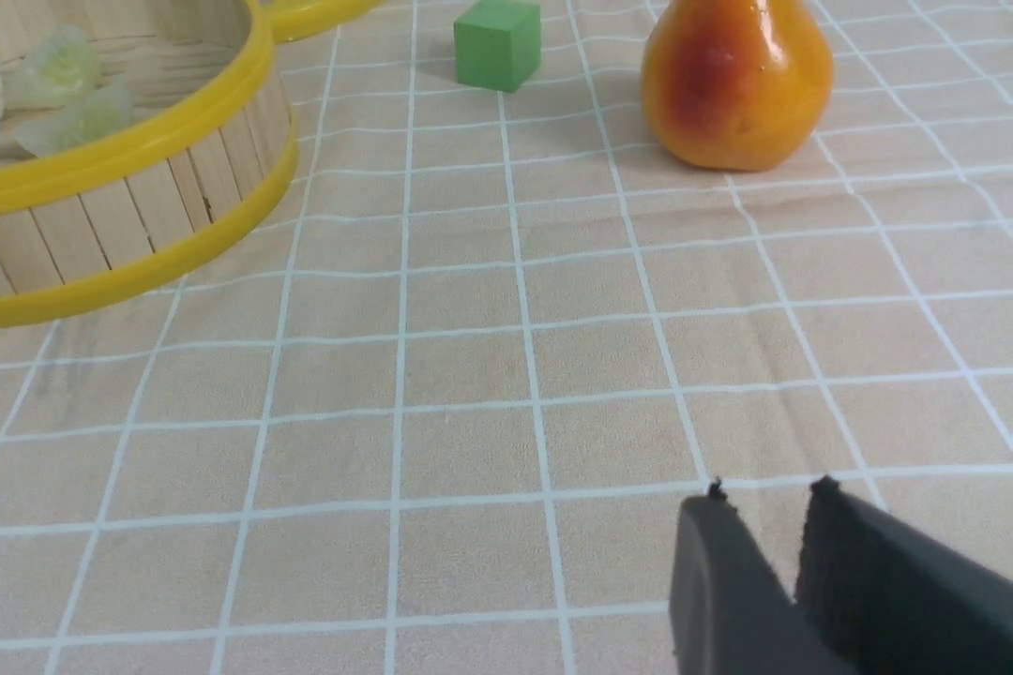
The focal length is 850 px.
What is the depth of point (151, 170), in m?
0.340
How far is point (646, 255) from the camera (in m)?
0.356
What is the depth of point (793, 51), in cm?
35.2
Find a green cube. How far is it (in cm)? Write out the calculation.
Pixel: (498, 29)
Opposite edges: (455, 46), (540, 46)
Span in pixels = 540 - 455 = 85 px
True span ≈ 4.8 cm
Distance = focal length * true span / span in pixels = 850 * 4.8 / 85 = 48.0 cm
